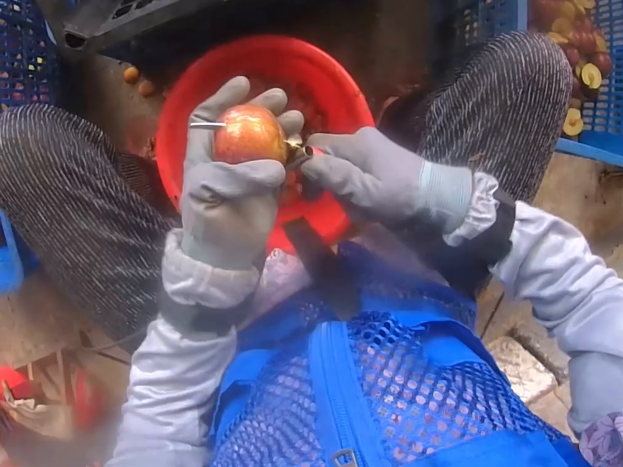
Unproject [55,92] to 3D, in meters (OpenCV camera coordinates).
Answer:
(-0.473, -0.245, 0.547)

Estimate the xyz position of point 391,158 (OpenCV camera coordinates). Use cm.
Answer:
(6.0, -5.5, 27.8)

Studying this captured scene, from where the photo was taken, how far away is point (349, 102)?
0.479 meters

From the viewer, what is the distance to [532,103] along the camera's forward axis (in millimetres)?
277

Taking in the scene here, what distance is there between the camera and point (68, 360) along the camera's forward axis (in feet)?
2.477

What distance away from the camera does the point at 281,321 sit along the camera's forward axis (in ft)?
1.130

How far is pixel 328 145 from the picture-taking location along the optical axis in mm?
278

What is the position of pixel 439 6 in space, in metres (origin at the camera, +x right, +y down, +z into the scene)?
(0.269, -0.456, 0.646)

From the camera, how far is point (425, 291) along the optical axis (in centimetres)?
37.2

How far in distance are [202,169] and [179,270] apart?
73mm

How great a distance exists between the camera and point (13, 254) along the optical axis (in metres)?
0.401

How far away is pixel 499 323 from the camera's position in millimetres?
770

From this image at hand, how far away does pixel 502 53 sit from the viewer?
28.2cm
